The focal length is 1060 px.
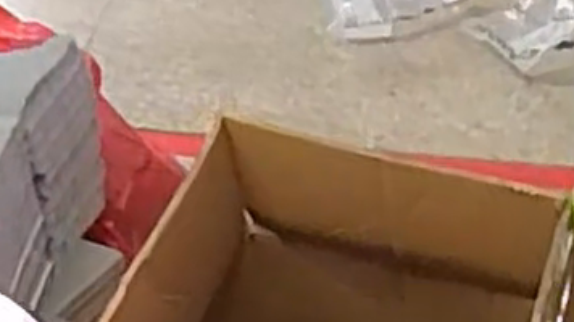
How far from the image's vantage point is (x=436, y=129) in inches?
65.96

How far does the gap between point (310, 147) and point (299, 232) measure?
17.3 centimetres

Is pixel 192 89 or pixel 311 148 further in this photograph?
pixel 192 89

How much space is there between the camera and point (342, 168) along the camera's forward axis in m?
0.978

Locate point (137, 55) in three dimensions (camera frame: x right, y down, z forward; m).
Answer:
(-0.253, -0.180, 1.807)

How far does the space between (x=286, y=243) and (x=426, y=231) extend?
0.197 metres

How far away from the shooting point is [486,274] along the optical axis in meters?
1.010

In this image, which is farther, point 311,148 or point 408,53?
point 408,53

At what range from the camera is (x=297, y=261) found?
1149 mm

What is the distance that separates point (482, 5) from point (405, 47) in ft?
0.527

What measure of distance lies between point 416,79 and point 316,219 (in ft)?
2.328

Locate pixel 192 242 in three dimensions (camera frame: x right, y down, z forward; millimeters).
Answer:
(-100, 86, 1151)

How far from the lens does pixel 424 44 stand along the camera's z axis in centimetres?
177.2

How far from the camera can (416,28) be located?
1777mm

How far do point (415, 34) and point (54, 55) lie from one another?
876mm

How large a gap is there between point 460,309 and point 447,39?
0.752 m

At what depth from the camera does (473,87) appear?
1.714 meters

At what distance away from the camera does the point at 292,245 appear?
1.136 metres

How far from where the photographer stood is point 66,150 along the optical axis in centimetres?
106.4

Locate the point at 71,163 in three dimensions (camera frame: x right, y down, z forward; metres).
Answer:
(-0.215, 0.001, 1.078)

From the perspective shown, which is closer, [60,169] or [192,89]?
[60,169]
